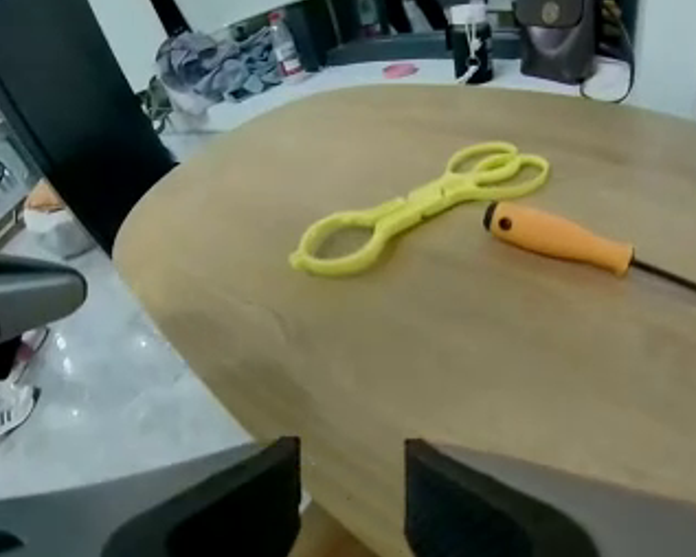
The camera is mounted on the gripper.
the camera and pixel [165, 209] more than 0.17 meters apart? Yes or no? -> yes
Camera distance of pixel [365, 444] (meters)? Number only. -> 0.15
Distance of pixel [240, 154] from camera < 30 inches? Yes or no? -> yes
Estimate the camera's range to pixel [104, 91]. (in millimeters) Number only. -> 854
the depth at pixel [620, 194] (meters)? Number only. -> 0.21
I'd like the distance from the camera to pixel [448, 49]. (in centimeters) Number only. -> 59
